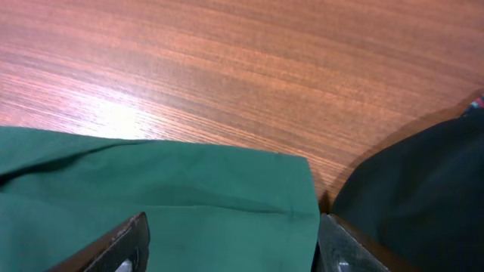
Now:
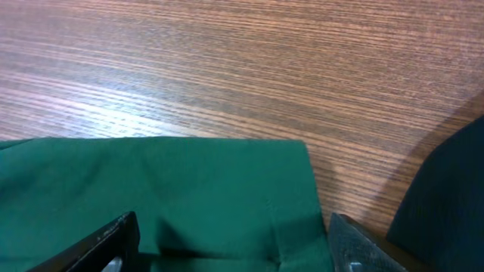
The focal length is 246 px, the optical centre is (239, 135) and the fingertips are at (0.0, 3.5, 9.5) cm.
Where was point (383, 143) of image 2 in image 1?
[336, 159]
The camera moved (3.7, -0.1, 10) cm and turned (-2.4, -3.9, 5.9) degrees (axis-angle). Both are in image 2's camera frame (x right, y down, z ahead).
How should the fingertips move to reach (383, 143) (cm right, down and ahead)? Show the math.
In image 1: (336, 159)
Lens distortion: small
With the camera's turn undone = (336, 159) rotated by (2.4, 3.9, -5.9) degrees = (357, 138)
Shift in x = 357 - 383 = -26 px
Pixels from centre = 357 - 239 = 118 px
Depth = (focal length * move right - pixels from centre * move ahead) / shift = (246 * 3.7 - 118 * 10) / (-26) = (910.2 - 1180) / (-26) = -269.8 / (-26) = 10.4 cm
Right of the camera = (x - centre x) * depth / focal length = (383 - 239) * 10.4 / 246 = 6.1 cm
Down from the camera = (y - centre y) * depth / focal length = (143 - 135) * 10.4 / 246 = 0.3 cm
From the fingertips = (right, down, depth) - fingertips = (6.1, 0.3, 10.4) - (0.0, 3.5, 9.5) = (6.1, -3.2, 0.9) cm
Between the fingers? no
